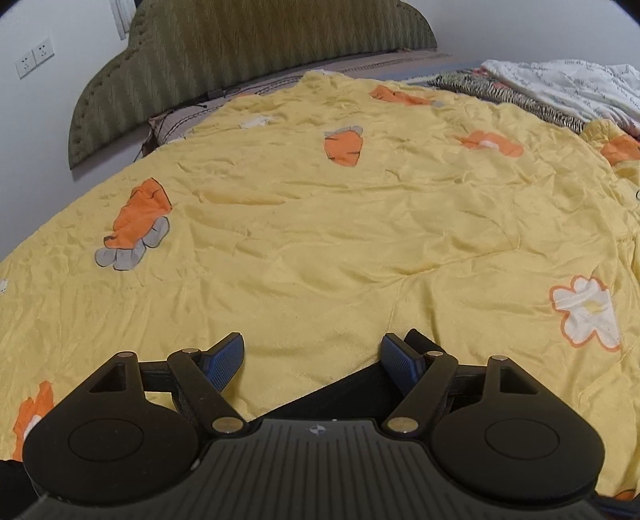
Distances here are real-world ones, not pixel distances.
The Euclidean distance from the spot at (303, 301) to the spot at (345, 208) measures 9.9 centimetres.
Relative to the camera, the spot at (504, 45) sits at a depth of 118.8 centimetres.
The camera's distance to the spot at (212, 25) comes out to 86.5 centimetres.
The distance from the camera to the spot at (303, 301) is 19.0 centimetres.
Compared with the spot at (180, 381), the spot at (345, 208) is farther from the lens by 17.3 centimetres.
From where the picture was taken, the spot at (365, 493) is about 4.2 centimetres away.
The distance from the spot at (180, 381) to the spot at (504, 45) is 217.3 centimetres.
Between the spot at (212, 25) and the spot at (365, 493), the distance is 139.9 centimetres.
